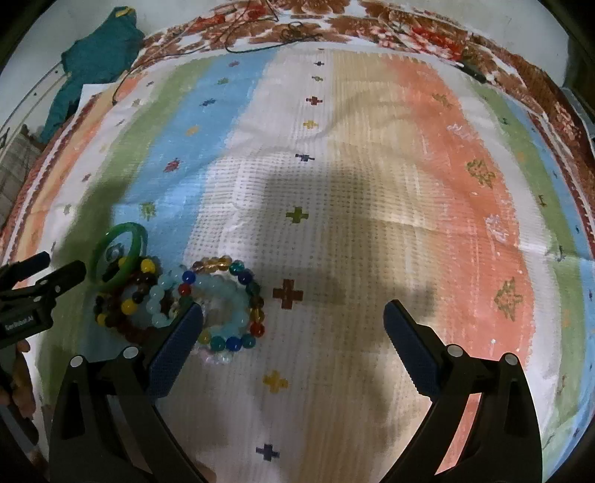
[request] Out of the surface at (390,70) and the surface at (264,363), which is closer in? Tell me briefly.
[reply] Closer: the surface at (264,363)
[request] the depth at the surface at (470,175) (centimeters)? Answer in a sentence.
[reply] The surface at (470,175) sits about 18.0 centimetres away.
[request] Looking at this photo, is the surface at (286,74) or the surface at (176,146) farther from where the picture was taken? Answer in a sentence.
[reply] The surface at (286,74) is the more distant one.
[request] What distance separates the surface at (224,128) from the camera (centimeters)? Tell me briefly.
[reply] Around 22.4 centimetres.
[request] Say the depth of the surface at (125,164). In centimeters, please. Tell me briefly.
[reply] Approximately 22.3 centimetres.
